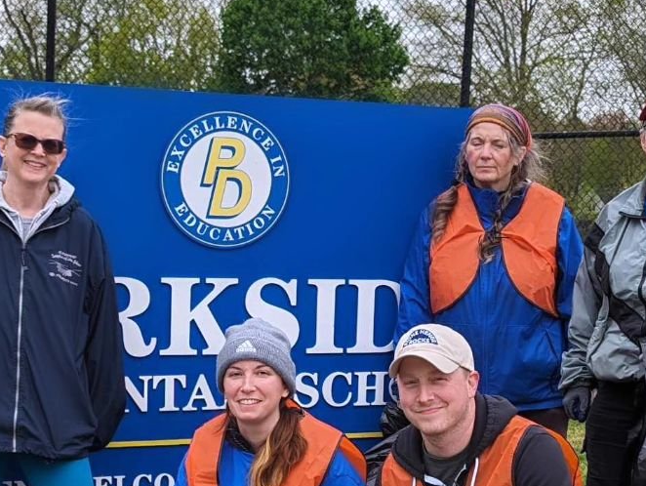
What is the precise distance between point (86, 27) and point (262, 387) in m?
6.12

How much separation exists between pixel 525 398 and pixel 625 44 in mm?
4927

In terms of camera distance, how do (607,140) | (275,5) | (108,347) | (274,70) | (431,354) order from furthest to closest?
(274,70)
(275,5)
(607,140)
(108,347)
(431,354)

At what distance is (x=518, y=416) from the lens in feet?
9.93

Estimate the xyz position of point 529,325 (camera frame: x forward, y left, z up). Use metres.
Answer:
(3.54, -0.63, -0.25)

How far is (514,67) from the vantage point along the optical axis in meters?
7.69

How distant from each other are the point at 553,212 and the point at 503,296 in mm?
322

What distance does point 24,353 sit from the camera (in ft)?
10.3

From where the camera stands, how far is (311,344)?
12.9 feet

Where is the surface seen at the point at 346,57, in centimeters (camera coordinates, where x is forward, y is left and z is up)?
(1376, -28, 215)

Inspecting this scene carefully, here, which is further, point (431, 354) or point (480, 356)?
point (480, 356)

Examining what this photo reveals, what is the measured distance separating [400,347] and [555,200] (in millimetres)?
1008

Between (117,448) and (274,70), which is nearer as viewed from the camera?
(117,448)

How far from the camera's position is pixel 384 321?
4023mm

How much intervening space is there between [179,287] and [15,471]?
766mm

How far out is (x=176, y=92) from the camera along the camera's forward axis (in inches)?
148

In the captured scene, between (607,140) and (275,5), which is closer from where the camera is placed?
(607,140)

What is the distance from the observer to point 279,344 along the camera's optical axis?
3176 millimetres

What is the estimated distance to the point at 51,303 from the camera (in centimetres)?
320

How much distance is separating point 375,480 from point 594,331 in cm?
78

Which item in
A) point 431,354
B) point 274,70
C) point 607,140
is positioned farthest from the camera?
point 274,70

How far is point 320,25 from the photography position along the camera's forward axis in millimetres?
13543

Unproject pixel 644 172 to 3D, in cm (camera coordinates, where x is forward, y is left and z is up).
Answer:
(750, -206, 45)
